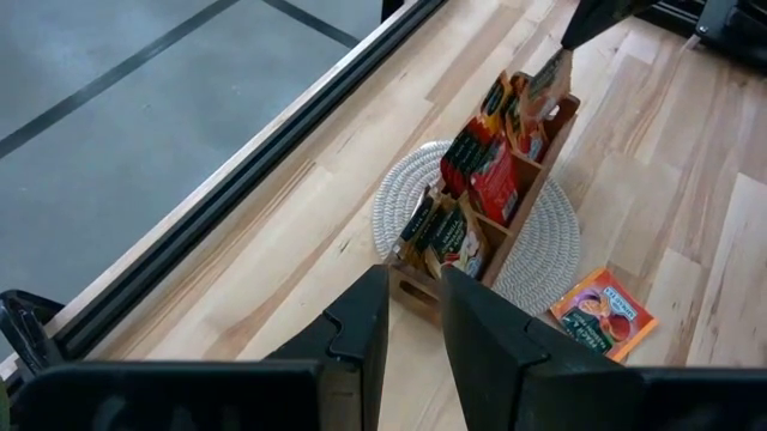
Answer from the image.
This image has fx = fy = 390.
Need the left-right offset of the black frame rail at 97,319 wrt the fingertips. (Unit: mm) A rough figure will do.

236 millimetres to the left, roughly.

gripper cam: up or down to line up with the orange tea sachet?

Go down.

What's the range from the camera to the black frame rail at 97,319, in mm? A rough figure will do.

300 millimetres from the camera.

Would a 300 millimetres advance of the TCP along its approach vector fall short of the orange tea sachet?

No

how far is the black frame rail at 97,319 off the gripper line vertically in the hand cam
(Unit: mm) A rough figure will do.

121 millimetres down in the tool frame.

